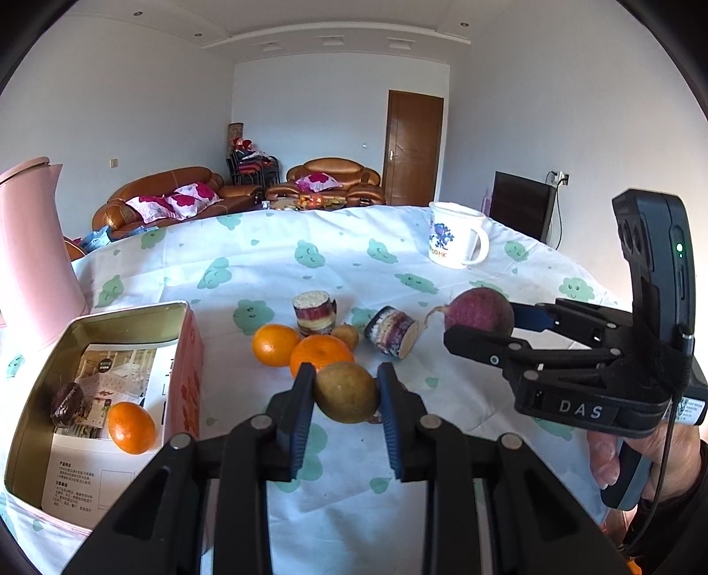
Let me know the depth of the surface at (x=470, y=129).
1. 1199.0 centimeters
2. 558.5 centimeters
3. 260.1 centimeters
3. 260.1 centimeters
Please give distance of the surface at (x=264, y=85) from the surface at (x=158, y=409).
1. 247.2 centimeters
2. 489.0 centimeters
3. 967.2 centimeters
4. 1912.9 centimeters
2. 489.0 centimeters
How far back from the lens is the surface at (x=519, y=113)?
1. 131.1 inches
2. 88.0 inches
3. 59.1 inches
3. 59.1 inches
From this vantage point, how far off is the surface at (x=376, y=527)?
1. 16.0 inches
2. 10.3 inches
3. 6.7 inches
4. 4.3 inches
4. 4.3 inches
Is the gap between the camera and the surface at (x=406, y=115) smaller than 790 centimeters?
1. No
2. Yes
2. Yes
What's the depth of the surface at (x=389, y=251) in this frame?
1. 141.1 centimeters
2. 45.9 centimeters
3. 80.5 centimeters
2. 45.9 centimeters
